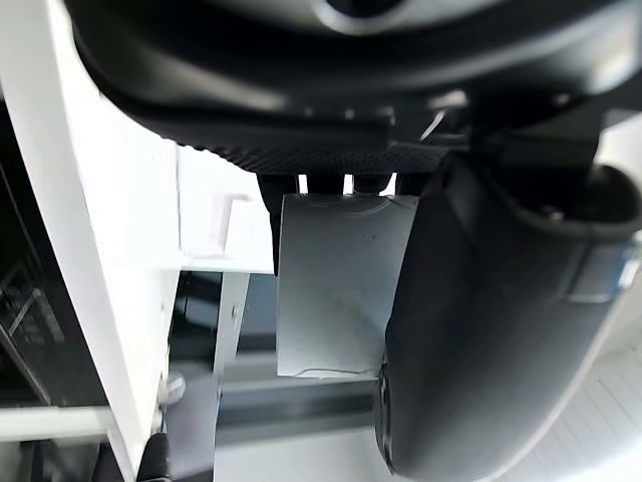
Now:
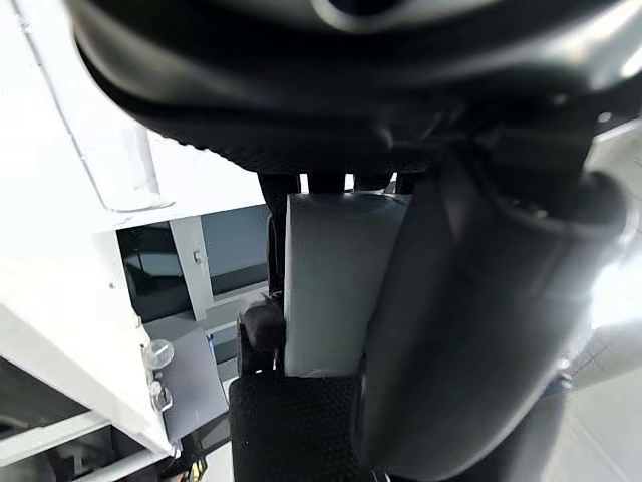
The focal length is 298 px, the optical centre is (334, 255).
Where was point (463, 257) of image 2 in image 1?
on the gripper
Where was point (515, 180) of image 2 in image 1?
on the gripper
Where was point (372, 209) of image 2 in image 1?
moved
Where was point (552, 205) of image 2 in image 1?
on the gripper
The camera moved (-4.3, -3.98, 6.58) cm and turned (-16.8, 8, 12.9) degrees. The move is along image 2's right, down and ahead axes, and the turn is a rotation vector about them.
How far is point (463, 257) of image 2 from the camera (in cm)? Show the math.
Match in image 1: it moves with the camera, so can't triangulate
Estimated depth ≈ 4.8 cm
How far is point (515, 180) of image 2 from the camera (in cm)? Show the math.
Match in image 1: it moves with the camera, so can't triangulate
Estimated depth ≈ 4.6 cm
